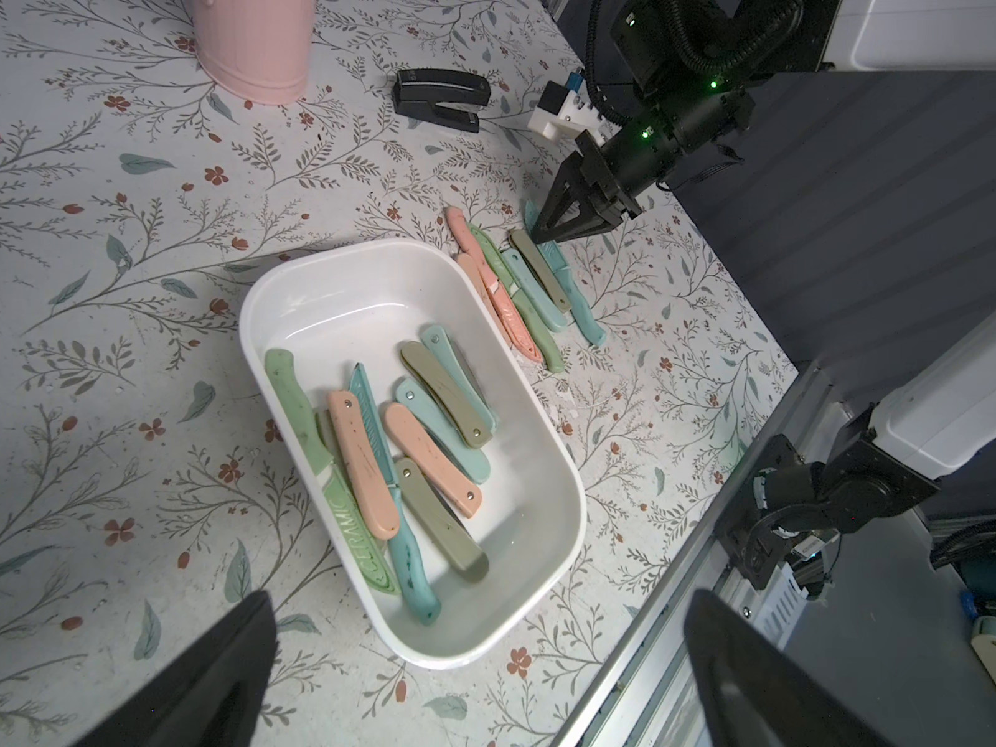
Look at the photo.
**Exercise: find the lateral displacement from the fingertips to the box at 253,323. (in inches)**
5.2 inches left

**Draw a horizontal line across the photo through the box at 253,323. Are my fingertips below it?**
yes

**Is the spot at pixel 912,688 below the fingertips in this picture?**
yes

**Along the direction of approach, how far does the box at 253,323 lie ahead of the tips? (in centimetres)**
17.1 centimetres

